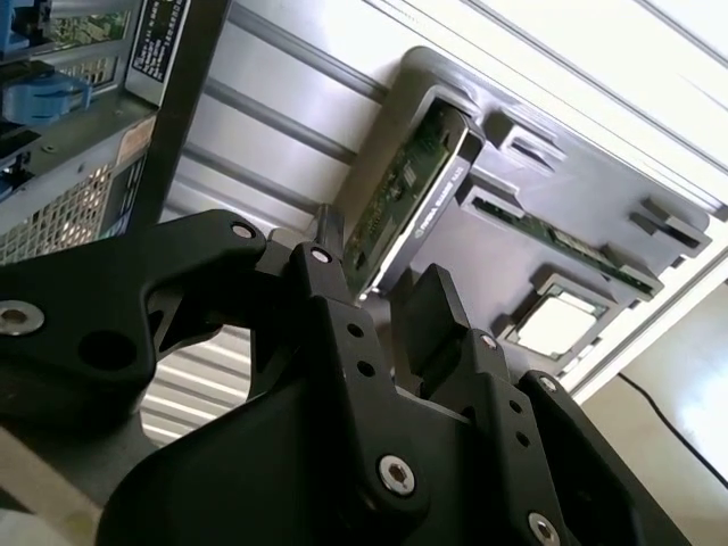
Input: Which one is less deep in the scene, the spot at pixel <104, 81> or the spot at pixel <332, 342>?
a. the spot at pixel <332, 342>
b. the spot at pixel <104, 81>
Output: a
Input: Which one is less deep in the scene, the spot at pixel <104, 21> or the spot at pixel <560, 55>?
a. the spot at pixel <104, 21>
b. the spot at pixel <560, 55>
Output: a
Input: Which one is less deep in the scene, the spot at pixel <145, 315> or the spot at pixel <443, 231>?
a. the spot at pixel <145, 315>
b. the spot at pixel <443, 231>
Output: a
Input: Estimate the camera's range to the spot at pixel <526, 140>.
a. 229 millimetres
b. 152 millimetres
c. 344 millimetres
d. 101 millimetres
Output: a
